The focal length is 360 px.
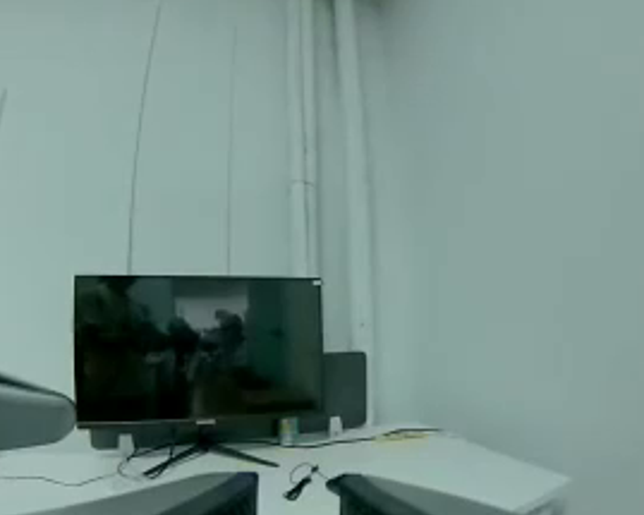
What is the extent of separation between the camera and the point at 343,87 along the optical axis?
4.329ft

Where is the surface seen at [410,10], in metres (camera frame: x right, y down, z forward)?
(0.361, -0.996, 1.321)

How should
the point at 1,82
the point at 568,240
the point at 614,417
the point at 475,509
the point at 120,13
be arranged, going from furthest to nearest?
the point at 120,13, the point at 1,82, the point at 568,240, the point at 614,417, the point at 475,509

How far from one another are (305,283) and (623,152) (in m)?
0.793

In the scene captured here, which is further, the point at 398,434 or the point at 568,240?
the point at 398,434

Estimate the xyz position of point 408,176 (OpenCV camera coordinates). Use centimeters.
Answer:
(31.8, -30.3, 132.4)

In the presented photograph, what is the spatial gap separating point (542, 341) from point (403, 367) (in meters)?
0.528

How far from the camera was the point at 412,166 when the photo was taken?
1.299 metres

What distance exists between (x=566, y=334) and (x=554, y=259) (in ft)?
0.575

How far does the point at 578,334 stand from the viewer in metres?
0.708

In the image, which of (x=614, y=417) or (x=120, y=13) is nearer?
(x=614, y=417)

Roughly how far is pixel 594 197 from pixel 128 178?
4.031 feet

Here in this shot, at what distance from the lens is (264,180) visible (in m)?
1.190

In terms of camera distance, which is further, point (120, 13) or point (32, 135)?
point (120, 13)

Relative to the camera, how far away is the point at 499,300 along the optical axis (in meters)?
0.923

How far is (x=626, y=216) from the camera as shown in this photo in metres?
0.633

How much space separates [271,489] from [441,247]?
33.81 inches

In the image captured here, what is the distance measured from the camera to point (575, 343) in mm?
710

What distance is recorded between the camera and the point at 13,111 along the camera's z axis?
0.891 m

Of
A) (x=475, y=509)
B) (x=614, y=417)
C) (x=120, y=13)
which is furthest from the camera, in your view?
(x=120, y=13)

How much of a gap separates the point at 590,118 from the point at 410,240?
0.697m

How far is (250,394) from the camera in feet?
2.722

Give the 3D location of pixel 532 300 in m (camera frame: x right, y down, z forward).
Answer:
(0.523, 0.098, 0.830)
